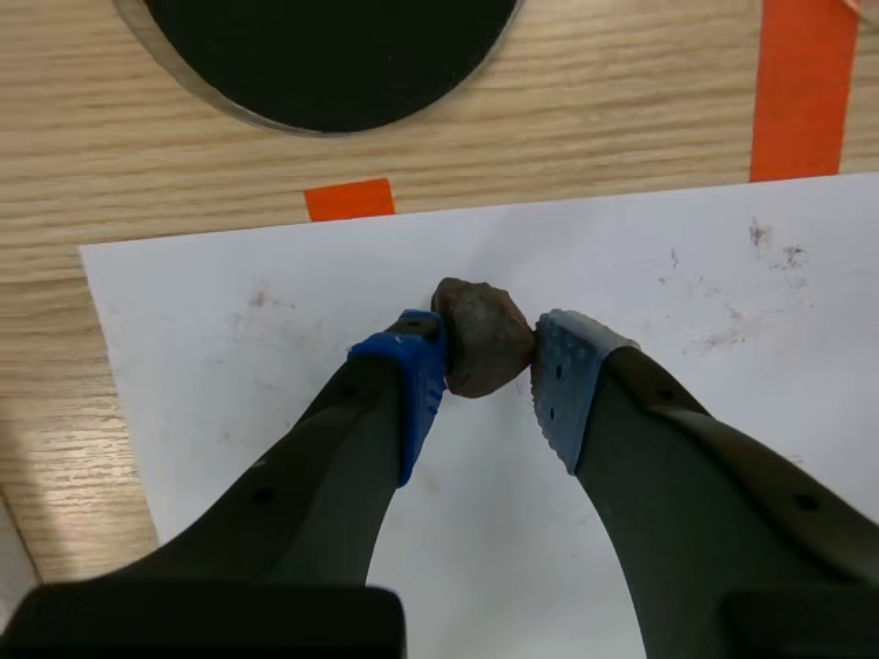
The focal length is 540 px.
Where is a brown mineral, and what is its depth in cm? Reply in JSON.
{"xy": [481, 341], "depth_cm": 13.1}
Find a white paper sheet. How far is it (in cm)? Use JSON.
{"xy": [686, 275], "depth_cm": 13.0}
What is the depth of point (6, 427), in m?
0.145
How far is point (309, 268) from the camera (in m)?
0.131
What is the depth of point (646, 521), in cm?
9.7
